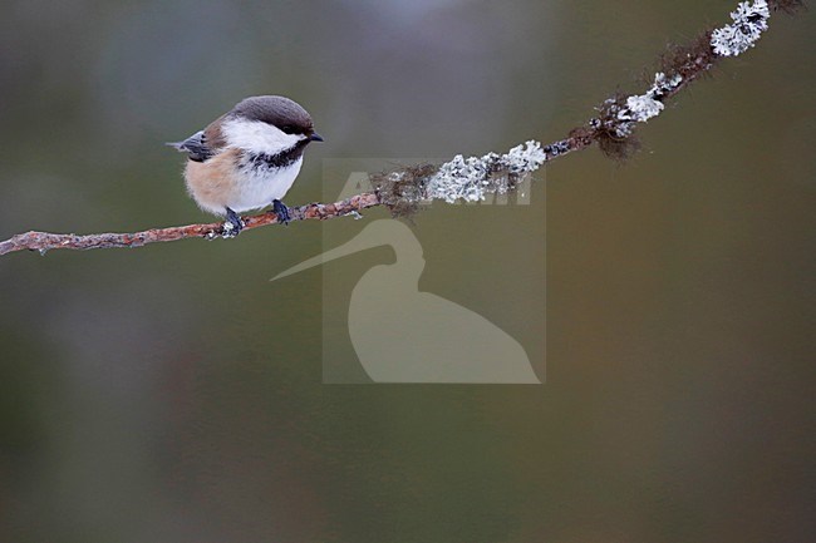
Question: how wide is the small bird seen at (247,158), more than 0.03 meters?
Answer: Yes

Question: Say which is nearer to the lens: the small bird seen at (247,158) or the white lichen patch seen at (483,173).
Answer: The white lichen patch

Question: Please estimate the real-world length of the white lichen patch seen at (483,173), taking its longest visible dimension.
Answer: 6.2 centimeters

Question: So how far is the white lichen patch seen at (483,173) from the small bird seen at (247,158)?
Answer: 18.6 centimeters

